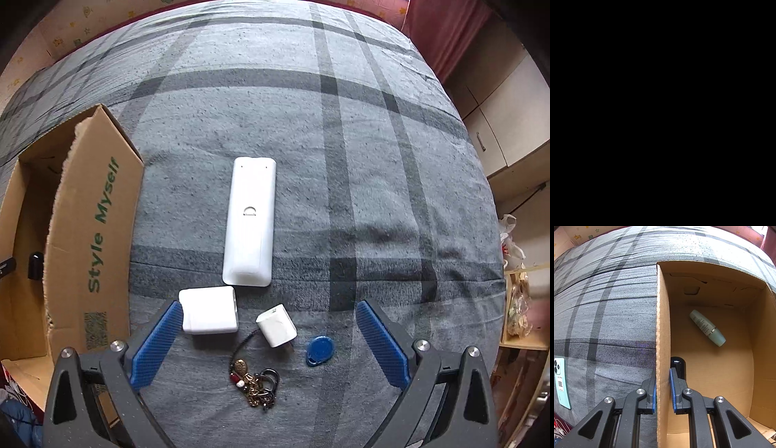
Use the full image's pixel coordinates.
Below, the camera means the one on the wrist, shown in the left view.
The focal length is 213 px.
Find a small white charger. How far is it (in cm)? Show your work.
Location: (276, 326)
Edges: (262, 334), (290, 319)
Span in pixels = √((290 − 262)² + (334 − 319)²) = 32 px
Actual span ≈ 2.7 cm
Depth = focal length × actual span / span in pixels = 213 × 2.7 / 32 = 18.0 cm
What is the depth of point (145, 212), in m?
0.206
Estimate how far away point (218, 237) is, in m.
0.206
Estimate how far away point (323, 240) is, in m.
0.206
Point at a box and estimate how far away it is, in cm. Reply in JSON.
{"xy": [90, 226], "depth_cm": 12.8}
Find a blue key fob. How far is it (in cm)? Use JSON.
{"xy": [319, 349], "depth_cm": 18.1}
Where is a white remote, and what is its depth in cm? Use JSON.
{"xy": [251, 221], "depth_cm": 19.7}
